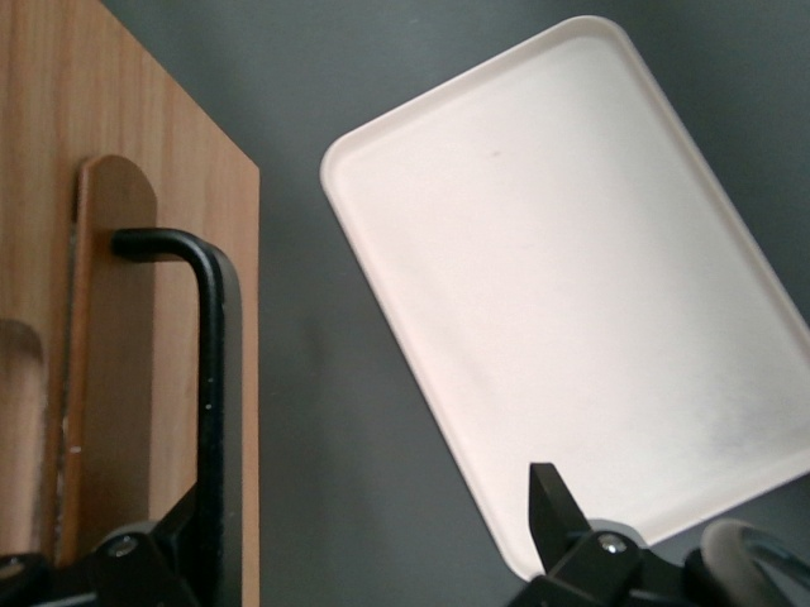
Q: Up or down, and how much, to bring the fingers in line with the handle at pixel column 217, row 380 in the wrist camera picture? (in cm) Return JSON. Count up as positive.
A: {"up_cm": 3.9}
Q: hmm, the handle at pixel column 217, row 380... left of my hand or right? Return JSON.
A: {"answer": "left"}
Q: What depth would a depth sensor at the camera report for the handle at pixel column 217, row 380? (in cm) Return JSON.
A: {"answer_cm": 12.1}
